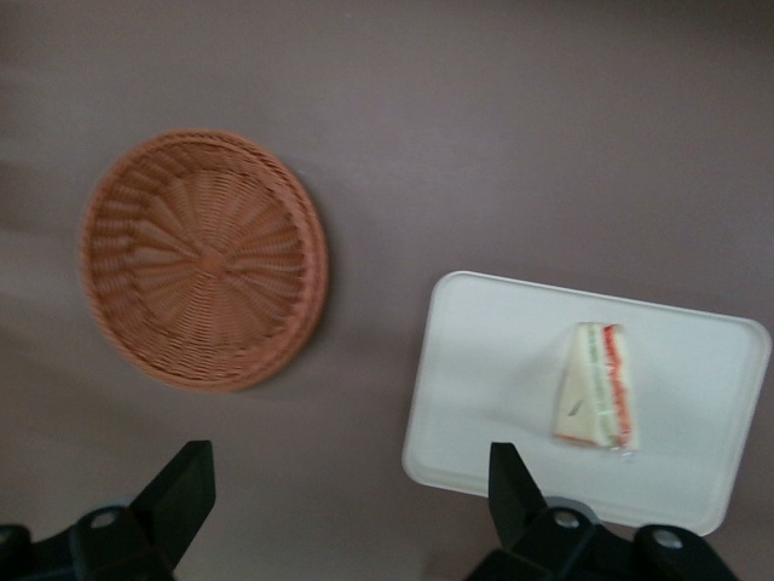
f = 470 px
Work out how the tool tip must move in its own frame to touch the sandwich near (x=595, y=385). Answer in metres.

right: 0.232 metres, then down: 0.096 metres, then forward: 0.320 metres

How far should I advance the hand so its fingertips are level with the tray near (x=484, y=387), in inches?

about 15.0 inches

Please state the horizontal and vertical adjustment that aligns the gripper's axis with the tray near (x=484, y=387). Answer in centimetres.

right: 12.7 centimetres, then down: 12.1 centimetres

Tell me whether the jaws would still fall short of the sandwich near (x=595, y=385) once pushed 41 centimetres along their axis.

nope

